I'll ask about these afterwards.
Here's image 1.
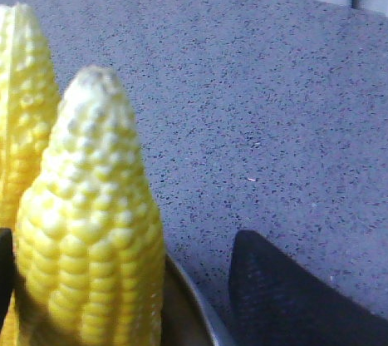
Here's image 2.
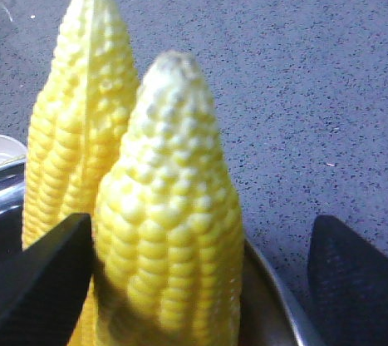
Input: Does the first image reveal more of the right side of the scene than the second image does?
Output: yes
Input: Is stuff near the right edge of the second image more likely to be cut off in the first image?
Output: no
